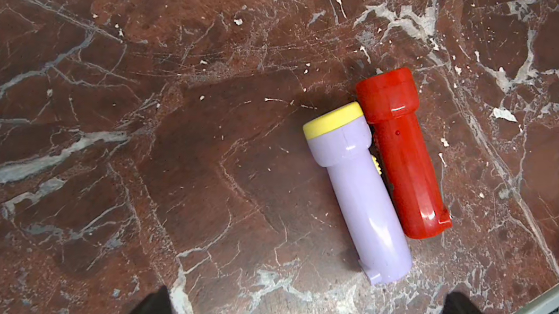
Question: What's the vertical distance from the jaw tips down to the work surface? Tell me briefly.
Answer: I'd estimate 6.7 inches.

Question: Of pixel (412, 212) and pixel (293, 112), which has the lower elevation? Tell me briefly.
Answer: It's pixel (293, 112).

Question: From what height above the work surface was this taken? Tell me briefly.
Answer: The camera is at 10.6 inches.

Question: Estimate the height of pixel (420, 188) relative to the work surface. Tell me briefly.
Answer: It's 1.2 inches up.

